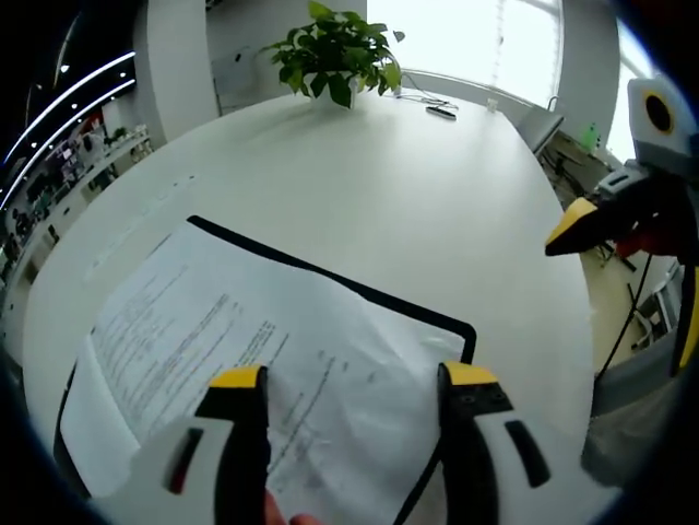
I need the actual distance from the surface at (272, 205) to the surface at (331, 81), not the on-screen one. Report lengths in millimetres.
444 mm
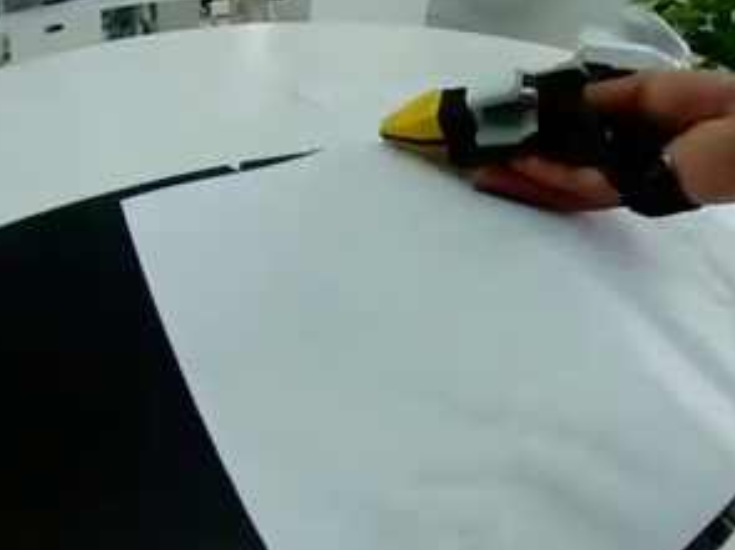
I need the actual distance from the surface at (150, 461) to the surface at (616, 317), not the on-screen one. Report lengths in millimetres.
200 mm
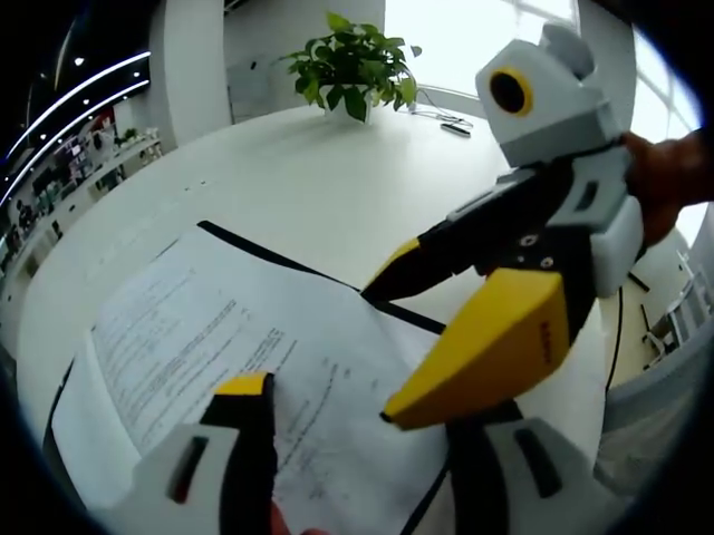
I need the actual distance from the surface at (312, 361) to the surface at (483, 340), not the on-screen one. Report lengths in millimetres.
106 mm
